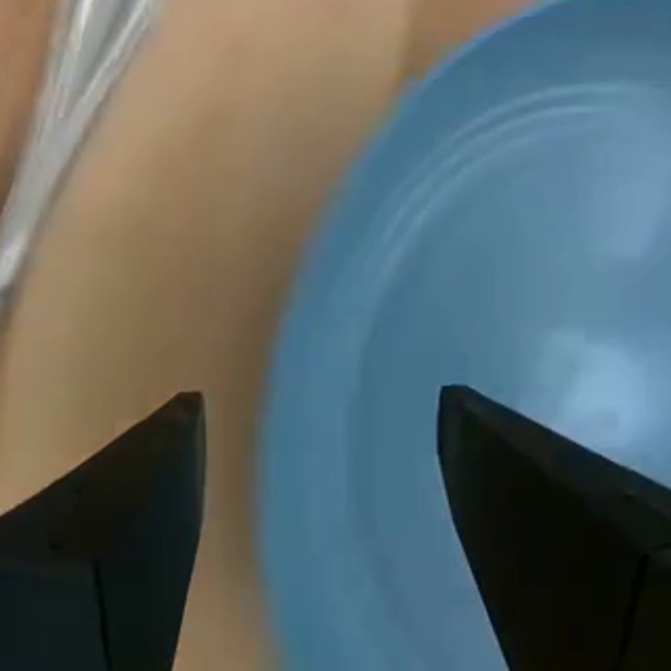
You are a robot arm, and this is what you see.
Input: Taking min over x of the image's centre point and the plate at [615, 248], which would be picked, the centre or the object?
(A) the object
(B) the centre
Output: (B)
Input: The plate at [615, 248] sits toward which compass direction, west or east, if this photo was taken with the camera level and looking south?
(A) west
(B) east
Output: (A)
